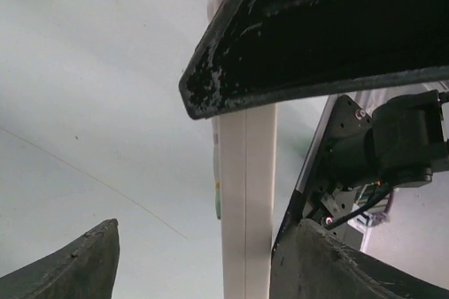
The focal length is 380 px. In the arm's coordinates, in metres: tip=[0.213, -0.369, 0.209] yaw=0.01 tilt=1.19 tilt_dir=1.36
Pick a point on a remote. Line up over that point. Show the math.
Remote: at (246, 216)
Spot straight below the gripper: (207, 229)
Gap right in the picture ≈ 0.006 m
Gap up in the picture ≈ 0.003 m
Picture right, in the arm's axes = (cos(yaw), sin(yaw)) = (cos(0.01), sin(0.01)) = (1.000, 0.010)
Picture up, in the arm's axes = (-sin(yaw), cos(yaw)) = (-0.010, 1.000)
Move = gap right · picture right + gap up · picture up = 0.006 · (1.000, 0.010) + 0.003 · (-0.010, 1.000) = (0.006, 0.003) m
New position = tip + move = (0.213, -0.369) + (0.006, 0.003) = (0.219, -0.366) m
Length of the move = √(0.006² + 0.003²) = 0.007 m
Lined up before moving (within 0.02 m)? 0.007 < 0.02, so yes
